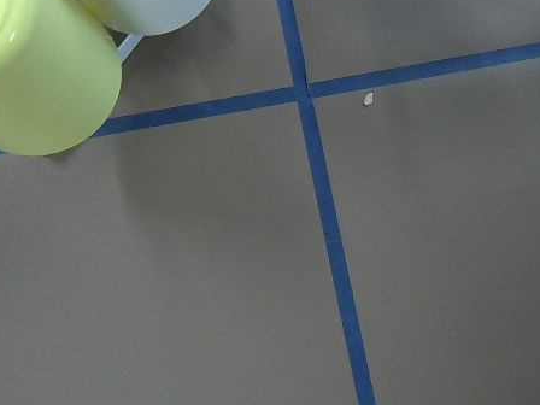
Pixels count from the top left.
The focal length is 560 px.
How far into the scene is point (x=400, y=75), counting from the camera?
34.3 centimeters.
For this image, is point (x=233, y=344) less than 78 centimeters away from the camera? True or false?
True.
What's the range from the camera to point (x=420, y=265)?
33.2 centimeters.
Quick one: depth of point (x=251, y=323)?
33.1 centimeters.
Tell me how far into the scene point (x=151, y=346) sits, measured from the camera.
33.0 centimeters.
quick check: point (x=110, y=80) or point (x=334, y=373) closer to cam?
Point (x=110, y=80).
